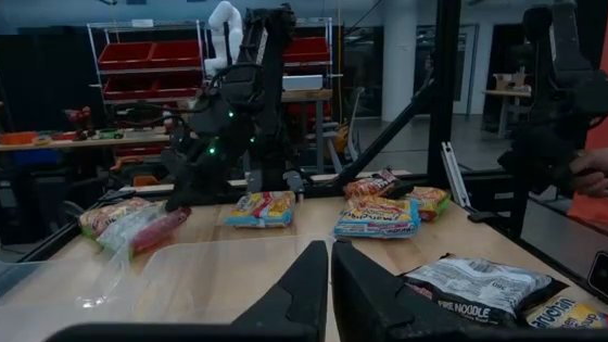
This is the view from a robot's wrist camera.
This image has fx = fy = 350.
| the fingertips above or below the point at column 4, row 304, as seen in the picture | above |
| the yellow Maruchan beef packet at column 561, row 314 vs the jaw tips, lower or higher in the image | lower |
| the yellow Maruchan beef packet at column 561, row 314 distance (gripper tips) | 34.4 centimetres |
